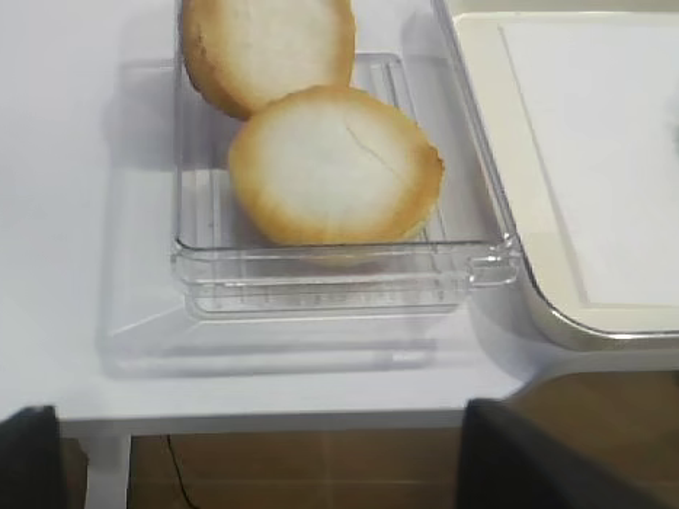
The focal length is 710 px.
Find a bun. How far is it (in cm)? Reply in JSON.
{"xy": [332, 167], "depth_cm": 31.5}
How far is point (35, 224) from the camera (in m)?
0.34
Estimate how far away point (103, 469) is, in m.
1.15
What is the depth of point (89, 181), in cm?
35.6
